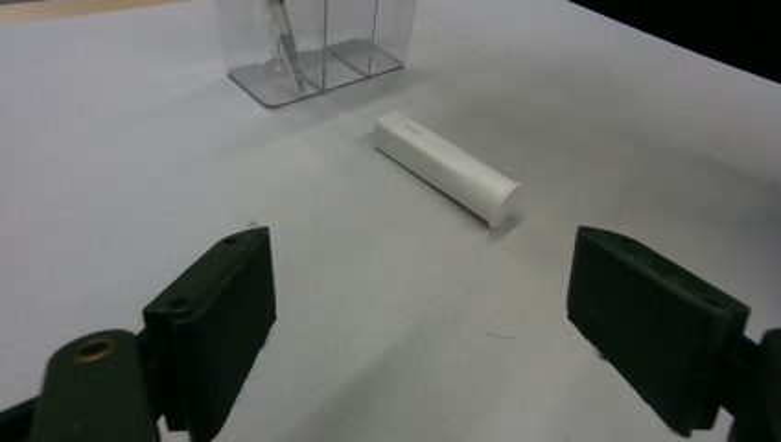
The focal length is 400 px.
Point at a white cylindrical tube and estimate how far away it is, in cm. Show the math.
Pixel: (424, 151)
Endpoints: (380, 120), (511, 209)
Size in pixels = √((511 - 380)² + (209 - 120)²) = 158 px
True size ≈ 8.9 cm
Depth = focal length × true size / size in pixels = 400 × 8.9 / 158 = 22.5 cm
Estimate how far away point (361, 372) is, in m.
0.149
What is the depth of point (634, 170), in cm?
26.7
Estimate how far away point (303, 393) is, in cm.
14.1
